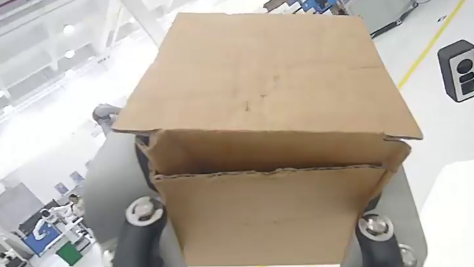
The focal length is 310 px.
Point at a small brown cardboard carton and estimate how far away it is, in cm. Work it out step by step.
Pixel: (277, 124)
Endpoints: (148, 139), (404, 139)
Size in pixels = 404 − 148 = 256 px
Physical size ≈ 6.9 cm
Depth = focal length × physical size ÷ size in pixels = 310 × 6.9 ÷ 256 = 8.4 cm
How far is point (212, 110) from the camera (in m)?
0.088
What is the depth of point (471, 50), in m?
0.340
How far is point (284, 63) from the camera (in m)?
0.106
